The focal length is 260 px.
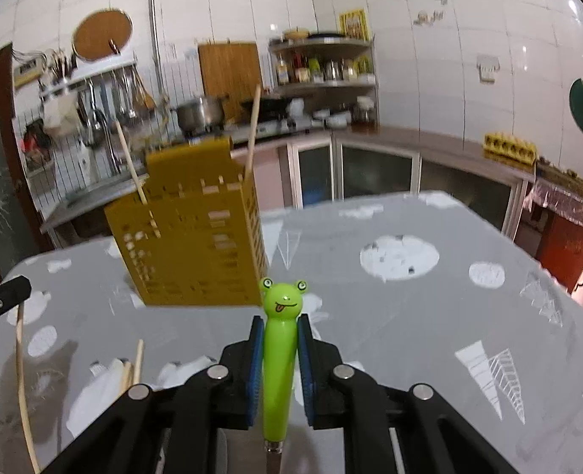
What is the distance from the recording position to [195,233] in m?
0.230

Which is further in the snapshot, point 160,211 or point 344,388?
point 160,211

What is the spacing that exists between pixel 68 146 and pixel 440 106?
220.5 centimetres

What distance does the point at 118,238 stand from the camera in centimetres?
23.2

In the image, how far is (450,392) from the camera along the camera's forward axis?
0.153 metres

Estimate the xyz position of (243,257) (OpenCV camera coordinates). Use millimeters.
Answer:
(-45, 19, 243)

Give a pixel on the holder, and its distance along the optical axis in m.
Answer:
(193, 250), 0.239 m

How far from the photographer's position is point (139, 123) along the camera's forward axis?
118.9cm

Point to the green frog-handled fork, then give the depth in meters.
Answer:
[278, 370], 0.101 meters

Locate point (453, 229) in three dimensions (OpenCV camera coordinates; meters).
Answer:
(0.264, -0.016, 0.368)

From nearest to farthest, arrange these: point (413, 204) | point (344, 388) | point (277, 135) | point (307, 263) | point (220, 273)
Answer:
point (344, 388), point (220, 273), point (307, 263), point (413, 204), point (277, 135)

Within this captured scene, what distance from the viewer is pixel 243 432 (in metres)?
0.148

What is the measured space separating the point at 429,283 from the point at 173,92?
161.7 centimetres

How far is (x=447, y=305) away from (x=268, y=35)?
2016 millimetres

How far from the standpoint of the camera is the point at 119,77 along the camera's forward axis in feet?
3.293

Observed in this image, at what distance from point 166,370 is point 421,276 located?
0.954ft

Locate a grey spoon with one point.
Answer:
(221, 455)

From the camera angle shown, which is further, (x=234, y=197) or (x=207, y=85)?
(x=207, y=85)

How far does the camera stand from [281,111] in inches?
53.03

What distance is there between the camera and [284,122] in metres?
1.301
